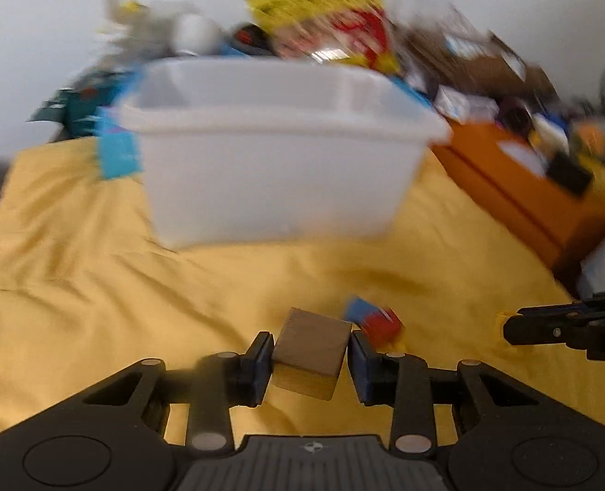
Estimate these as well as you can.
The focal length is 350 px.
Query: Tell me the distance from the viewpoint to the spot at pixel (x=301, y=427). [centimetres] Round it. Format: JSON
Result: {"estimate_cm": 20}
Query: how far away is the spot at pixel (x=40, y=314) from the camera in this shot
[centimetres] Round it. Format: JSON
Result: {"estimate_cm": 21}
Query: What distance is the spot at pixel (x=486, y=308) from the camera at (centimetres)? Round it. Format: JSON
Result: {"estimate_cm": 30}
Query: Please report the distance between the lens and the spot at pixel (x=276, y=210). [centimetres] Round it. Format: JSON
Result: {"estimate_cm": 30}
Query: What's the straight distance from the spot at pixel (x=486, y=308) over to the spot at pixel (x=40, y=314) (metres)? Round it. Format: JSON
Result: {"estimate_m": 0.40}
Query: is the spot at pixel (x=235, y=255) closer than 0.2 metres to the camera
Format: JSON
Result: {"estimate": false}
